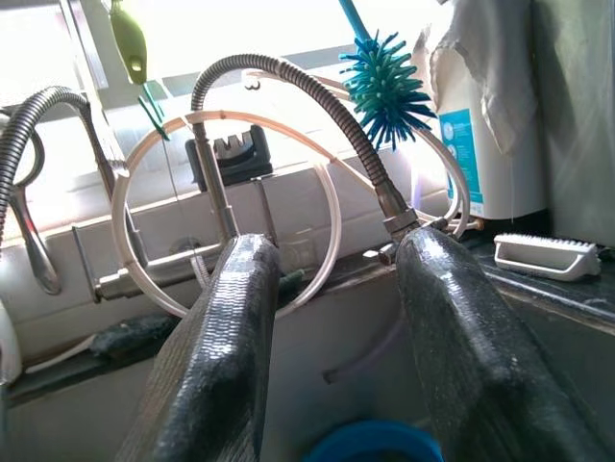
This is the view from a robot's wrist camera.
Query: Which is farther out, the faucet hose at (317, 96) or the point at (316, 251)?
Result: the point at (316, 251)
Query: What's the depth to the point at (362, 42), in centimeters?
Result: 29.9 cm
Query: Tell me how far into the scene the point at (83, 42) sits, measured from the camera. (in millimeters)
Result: 367 mm
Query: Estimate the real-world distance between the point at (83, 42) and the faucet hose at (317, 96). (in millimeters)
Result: 251 mm
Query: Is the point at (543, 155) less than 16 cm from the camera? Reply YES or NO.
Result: NO
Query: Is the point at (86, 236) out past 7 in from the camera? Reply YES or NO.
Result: YES
